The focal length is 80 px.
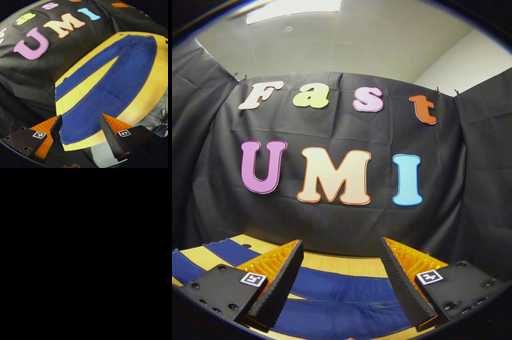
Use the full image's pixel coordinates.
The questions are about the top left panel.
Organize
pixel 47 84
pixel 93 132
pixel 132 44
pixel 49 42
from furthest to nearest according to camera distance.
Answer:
pixel 47 84 → pixel 49 42 → pixel 132 44 → pixel 93 132

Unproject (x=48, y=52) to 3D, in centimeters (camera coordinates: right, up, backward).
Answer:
(-32.2, 33.6, -57.9)

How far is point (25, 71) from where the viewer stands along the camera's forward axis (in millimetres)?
549

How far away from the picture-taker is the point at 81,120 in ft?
0.910

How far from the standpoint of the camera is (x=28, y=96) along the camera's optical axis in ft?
2.209

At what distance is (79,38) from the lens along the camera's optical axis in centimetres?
62.4

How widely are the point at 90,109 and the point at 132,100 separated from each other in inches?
6.72

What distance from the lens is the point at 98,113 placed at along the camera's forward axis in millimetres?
262

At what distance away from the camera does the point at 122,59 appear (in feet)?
1.219

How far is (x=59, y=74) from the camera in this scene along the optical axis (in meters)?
0.759

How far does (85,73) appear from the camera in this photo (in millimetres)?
524

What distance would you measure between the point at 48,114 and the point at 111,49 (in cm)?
98.5

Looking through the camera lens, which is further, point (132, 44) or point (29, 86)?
point (29, 86)

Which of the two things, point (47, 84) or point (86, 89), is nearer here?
point (86, 89)

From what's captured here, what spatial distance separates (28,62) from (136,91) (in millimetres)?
816

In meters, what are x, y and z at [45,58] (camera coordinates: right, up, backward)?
(-0.353, 0.273, -0.597)

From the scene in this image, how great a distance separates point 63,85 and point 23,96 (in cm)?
54.1
